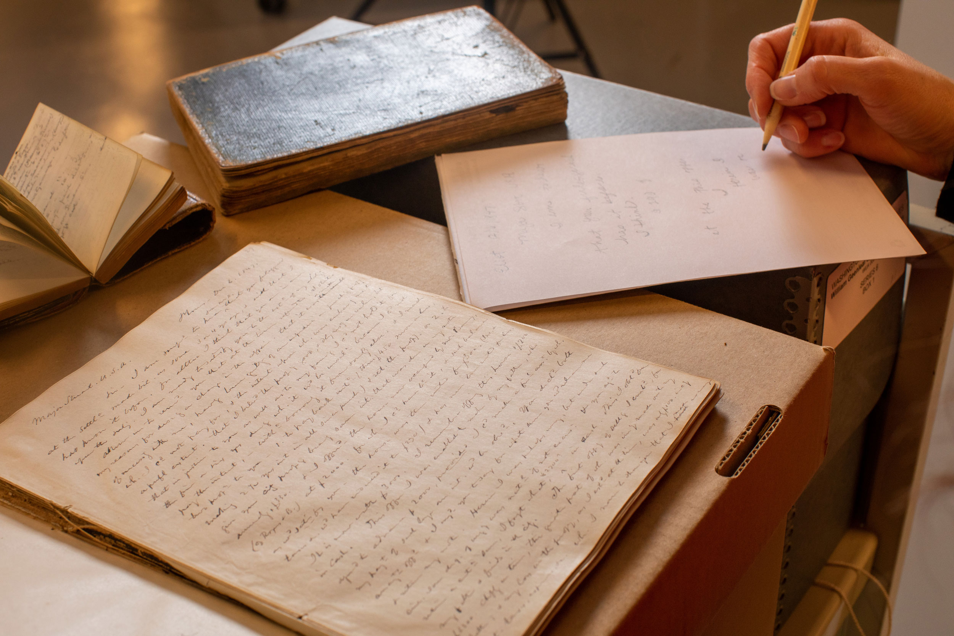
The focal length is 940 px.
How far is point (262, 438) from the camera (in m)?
0.400
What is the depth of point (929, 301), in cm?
57.5
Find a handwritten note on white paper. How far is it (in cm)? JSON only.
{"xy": [655, 216], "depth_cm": 51.5}
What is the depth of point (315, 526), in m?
0.369
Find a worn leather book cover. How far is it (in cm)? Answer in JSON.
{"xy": [359, 104], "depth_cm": 58.8}
